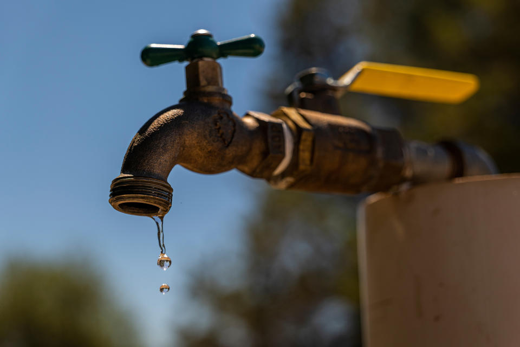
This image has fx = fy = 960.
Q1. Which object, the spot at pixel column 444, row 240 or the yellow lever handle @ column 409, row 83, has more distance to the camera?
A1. The yellow lever handle @ column 409, row 83.

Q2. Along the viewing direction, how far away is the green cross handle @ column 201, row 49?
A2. 16.5 inches or so.

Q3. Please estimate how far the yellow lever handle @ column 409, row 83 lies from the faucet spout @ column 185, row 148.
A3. Close to 6.5 inches.

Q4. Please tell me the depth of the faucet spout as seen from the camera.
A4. Close to 15.7 inches.

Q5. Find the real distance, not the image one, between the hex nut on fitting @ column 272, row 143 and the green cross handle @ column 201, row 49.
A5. Approximately 2.0 inches.

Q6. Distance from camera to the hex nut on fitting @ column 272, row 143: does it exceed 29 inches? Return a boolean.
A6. false

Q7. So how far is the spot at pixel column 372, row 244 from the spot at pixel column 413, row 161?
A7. About 1.9 inches apart.

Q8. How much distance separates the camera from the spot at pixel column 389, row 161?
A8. Depth: 18.3 inches.

